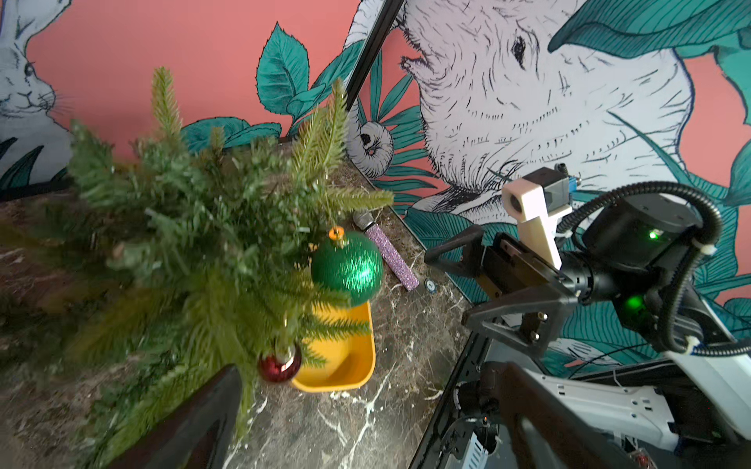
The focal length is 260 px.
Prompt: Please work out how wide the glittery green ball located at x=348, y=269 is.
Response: 55 millimeters

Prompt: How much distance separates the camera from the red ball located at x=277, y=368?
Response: 164 millimeters

